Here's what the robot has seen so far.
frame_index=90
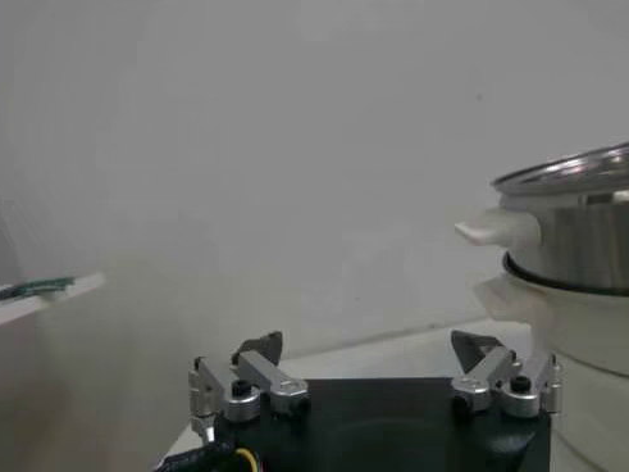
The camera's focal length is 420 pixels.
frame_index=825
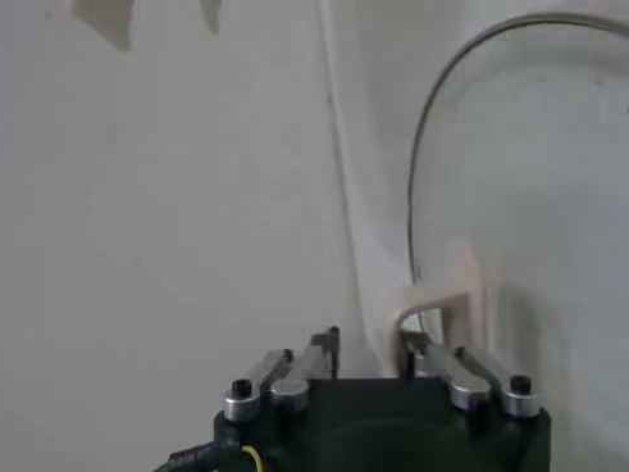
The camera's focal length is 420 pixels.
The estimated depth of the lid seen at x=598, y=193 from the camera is 145 millimeters.
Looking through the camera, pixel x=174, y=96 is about 547 millimeters away.
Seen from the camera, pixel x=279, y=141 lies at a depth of 577 millimeters.
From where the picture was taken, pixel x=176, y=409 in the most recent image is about 637 millimeters away.
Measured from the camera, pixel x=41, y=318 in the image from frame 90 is 775 millimeters away.
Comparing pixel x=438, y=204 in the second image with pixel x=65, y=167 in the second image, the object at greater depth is pixel x=65, y=167 in the second image.
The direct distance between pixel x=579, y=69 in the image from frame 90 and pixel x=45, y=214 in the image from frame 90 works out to 867 millimeters.
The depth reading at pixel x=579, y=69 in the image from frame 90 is 561 millimeters.
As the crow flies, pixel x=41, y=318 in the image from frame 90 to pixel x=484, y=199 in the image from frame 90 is 780 millimeters.
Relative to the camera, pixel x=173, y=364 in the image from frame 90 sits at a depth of 744 millimeters.
